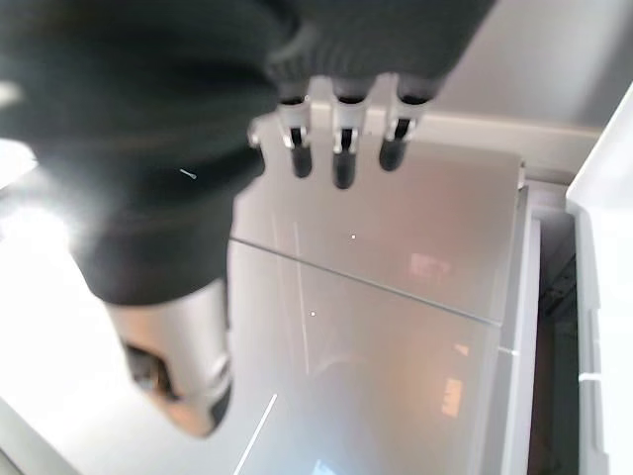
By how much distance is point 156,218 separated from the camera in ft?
0.198

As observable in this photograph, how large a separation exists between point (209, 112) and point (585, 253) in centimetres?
65.1

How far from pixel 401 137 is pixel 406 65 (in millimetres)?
85

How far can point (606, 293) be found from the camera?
439 millimetres

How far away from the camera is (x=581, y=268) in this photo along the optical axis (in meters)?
0.492

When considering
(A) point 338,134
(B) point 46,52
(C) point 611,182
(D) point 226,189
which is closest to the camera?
(B) point 46,52

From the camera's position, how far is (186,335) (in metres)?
0.073

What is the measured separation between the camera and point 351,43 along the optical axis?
0.065 metres

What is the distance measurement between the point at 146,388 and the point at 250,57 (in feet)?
0.250

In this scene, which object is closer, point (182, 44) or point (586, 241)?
point (182, 44)

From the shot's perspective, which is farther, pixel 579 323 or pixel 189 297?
pixel 579 323

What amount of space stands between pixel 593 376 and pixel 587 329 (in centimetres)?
7.2

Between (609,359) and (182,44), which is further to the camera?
(609,359)

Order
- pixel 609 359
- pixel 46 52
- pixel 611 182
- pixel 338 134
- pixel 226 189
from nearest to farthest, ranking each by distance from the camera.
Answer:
1. pixel 46 52
2. pixel 226 189
3. pixel 338 134
4. pixel 609 359
5. pixel 611 182

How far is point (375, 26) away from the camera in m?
0.062

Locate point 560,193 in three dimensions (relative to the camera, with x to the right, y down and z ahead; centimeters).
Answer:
(51.6, -11.8, 62.4)

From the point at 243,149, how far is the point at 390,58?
0.039 m

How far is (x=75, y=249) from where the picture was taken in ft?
0.198

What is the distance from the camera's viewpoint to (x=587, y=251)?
0.503m

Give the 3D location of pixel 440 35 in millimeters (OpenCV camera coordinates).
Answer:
(30, -46, 67)

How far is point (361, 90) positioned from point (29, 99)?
10.9 cm

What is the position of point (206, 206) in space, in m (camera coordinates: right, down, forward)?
(-0.020, -0.009, 0.064)

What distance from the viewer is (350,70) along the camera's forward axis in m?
0.072
